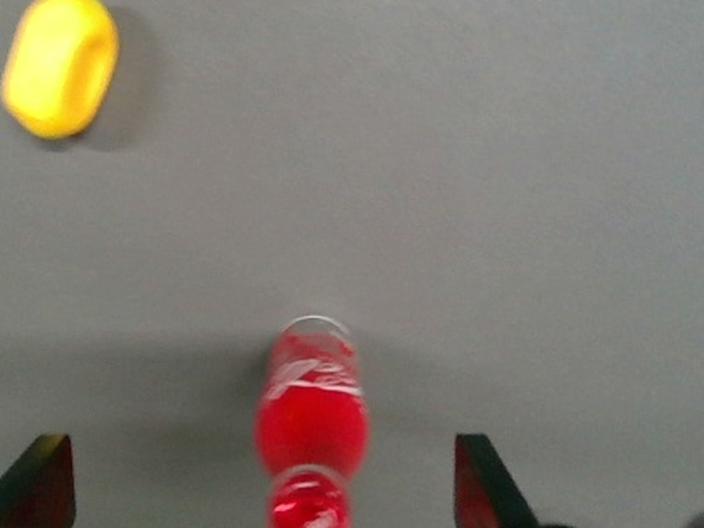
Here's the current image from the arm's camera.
Give me the depth of point [76, 345]. -> 0.384 m
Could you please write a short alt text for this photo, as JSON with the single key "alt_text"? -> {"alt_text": "A red bottle with white lettering between two gripper fingers, with a rounded yellow object at the top left of a plain grey surface."}
Estimate depth: point [442, 115]. -> 0.377 m
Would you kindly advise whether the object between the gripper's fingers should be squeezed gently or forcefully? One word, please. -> Gently
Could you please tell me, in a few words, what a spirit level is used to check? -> Whether a surface is level
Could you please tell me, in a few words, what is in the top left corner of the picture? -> A rounded yellow object
